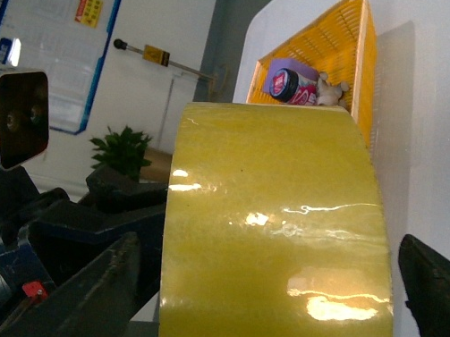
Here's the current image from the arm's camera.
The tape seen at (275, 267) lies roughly two centimetres from the fingertips.
